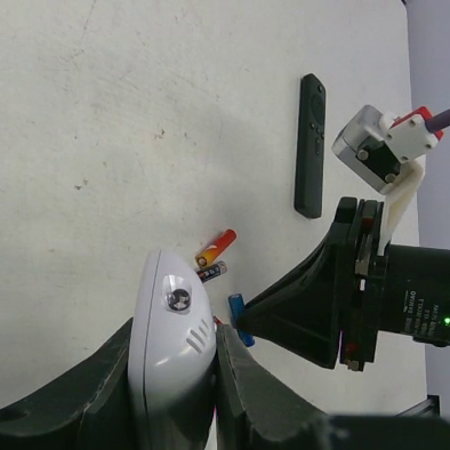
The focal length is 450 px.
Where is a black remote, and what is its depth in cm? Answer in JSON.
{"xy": [310, 142], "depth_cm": 44.9}
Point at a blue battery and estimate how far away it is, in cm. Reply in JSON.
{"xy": [236, 305], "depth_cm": 34.8}
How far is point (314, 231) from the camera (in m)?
0.471
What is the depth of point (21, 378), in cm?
22.0
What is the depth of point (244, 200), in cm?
37.7
